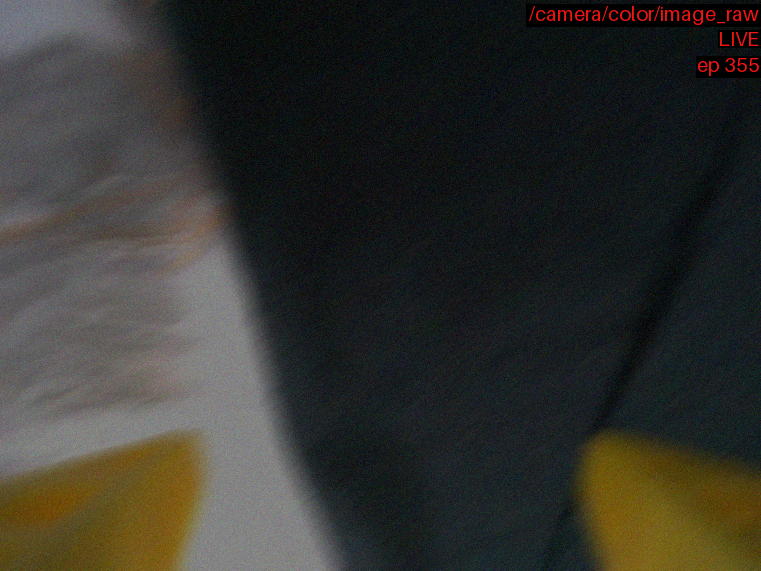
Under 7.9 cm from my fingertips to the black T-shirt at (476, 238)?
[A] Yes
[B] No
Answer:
A
